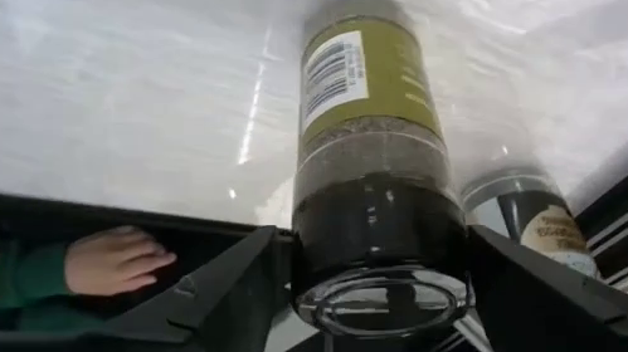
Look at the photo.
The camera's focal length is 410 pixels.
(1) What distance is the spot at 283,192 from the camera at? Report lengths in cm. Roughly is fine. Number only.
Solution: 24
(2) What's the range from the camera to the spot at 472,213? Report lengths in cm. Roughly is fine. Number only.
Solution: 22
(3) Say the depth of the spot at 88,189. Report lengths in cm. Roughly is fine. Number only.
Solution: 24
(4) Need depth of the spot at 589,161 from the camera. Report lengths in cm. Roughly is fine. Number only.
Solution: 21
